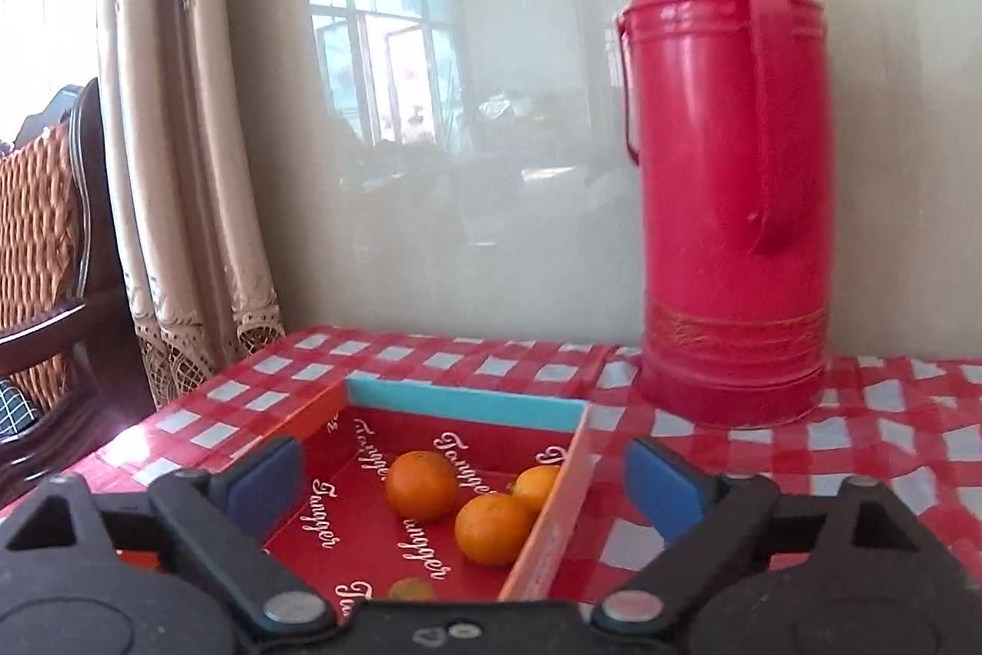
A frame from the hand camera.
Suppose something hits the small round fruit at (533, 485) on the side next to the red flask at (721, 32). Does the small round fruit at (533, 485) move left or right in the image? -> left
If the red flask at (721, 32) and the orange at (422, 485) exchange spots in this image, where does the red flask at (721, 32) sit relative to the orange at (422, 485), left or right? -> left
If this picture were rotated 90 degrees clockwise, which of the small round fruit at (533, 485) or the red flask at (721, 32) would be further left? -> the small round fruit
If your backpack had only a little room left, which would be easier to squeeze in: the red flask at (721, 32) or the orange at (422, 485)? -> the orange
